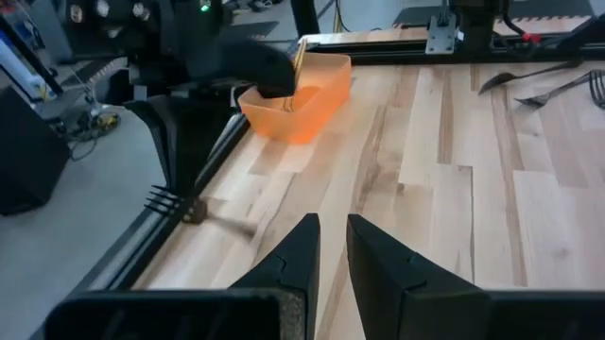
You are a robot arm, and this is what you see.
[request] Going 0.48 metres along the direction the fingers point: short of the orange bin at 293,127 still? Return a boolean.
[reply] False
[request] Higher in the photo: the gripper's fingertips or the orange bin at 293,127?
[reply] The orange bin at 293,127.
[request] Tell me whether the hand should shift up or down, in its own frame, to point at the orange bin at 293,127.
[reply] Down.
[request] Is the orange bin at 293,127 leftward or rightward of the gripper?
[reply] Left.
